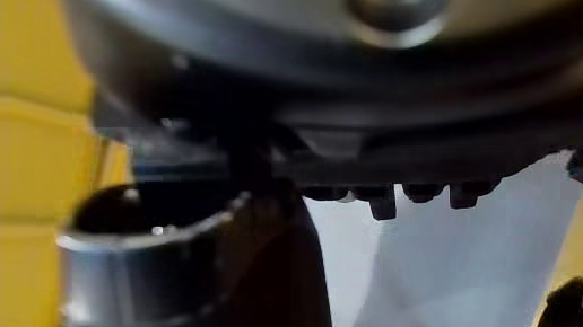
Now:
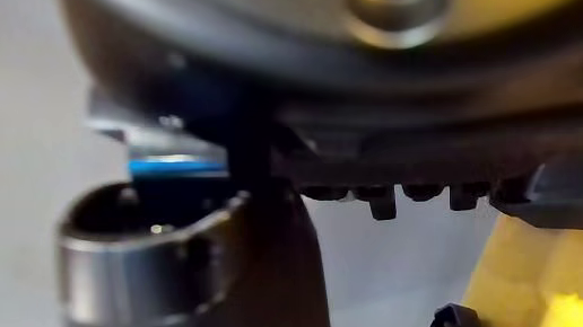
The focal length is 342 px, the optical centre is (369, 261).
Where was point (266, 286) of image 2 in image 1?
on the gripper
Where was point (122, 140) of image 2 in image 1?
on the gripper
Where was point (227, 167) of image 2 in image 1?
on the gripper
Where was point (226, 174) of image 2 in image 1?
on the gripper
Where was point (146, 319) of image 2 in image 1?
on the gripper
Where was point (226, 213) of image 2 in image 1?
on the gripper
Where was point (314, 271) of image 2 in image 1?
on the gripper
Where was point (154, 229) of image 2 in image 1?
on the gripper
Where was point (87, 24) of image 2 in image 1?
on the gripper
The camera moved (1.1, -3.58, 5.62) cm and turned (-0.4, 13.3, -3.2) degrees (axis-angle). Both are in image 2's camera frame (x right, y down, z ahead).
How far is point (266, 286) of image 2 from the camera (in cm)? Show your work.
In image 1: it moves with the camera, so can't triangulate
Depth by eye ≈ 5.2 cm
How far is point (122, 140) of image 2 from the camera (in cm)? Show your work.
In image 1: it moves with the camera, so can't triangulate
Depth by eye ≈ 5.4 cm
